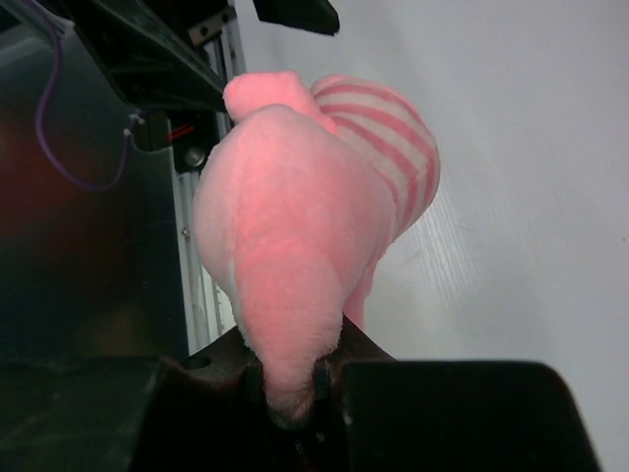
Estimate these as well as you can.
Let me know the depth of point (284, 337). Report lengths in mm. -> 77 millimetres.
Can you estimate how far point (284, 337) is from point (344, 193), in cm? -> 5.0 centimetres.
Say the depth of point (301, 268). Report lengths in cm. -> 8.7 centimetres.
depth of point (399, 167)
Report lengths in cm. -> 16.6 centimetres.
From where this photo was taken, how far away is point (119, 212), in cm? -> 55.1 centimetres.
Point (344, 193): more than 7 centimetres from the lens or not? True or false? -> True.
